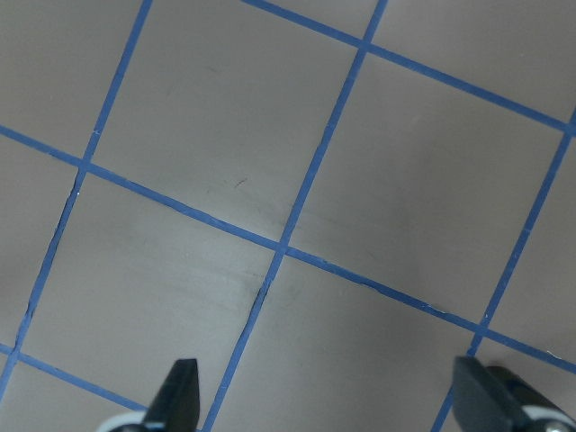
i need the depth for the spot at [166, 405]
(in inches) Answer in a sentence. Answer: The depth of the spot at [166, 405] is 4.5 inches.
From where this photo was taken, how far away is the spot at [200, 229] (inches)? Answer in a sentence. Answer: The image puts the spot at [200, 229] at a depth of 18.5 inches.
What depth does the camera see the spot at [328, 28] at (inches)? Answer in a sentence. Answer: The image puts the spot at [328, 28] at a depth of 17.8 inches.
